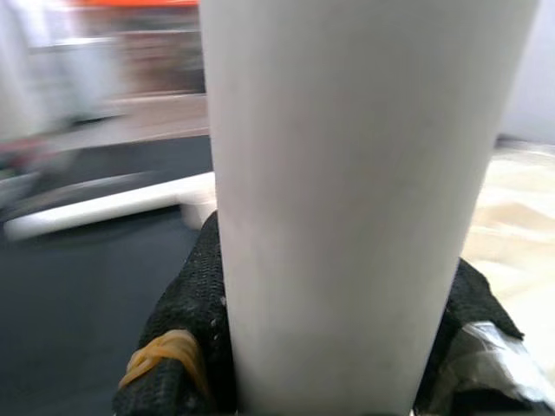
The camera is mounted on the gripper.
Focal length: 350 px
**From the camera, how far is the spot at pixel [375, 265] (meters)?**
0.057 meters

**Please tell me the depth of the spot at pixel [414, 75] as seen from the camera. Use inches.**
1.8 inches

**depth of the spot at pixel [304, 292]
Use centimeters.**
5.6 centimeters

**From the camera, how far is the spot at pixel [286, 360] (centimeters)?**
5.5 centimeters

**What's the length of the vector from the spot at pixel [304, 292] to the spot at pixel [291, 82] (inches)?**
1.3 inches

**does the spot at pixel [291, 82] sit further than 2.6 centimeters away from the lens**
Yes

